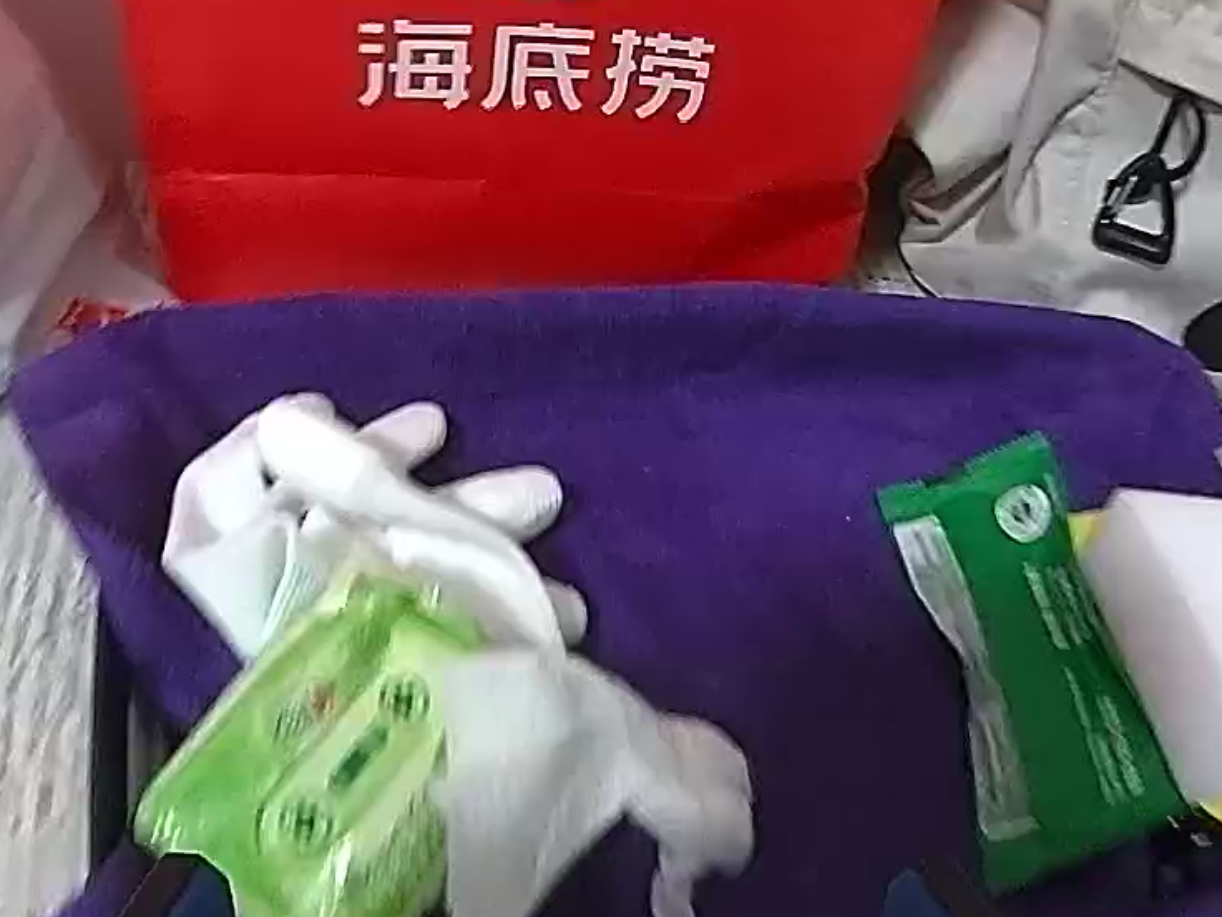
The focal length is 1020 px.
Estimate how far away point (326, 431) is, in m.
0.218
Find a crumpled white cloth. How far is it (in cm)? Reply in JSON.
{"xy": [603, 776], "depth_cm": 20.1}
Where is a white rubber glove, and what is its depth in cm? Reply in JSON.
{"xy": [377, 479], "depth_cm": 21.5}
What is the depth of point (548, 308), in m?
0.276
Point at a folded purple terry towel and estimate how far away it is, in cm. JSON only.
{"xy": [742, 479], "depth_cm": 29.1}
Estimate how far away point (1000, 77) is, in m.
0.291
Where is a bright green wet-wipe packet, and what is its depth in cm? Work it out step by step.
Location: (319, 758)
Edges: (232, 689), (444, 832)
Size in the image = sqrt((444 - 232)^2 + (832 - 689)^2) = 256 px
Real size ≈ 4.7 cm
Depth = focal length * real size / size in the image = 1020 * 4.7 / 256 = 18.7 cm
